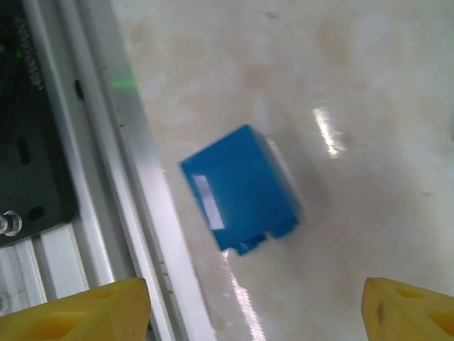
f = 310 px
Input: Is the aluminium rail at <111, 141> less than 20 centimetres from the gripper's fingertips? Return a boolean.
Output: True
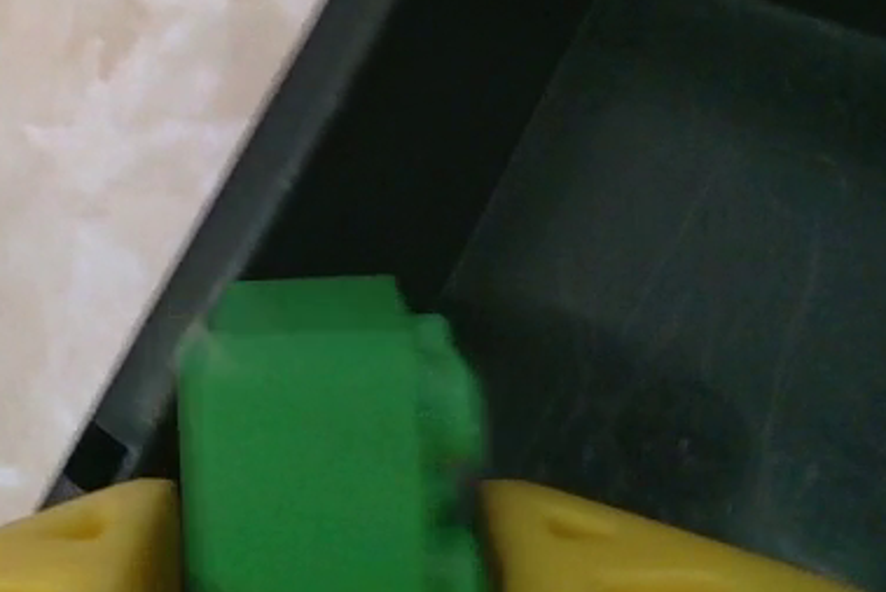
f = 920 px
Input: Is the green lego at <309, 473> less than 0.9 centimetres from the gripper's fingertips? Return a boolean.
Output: False
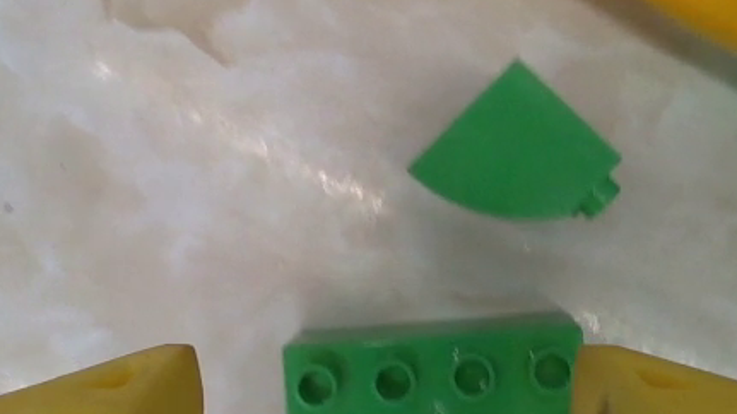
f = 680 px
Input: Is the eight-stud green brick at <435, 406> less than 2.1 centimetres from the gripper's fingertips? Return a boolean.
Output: False
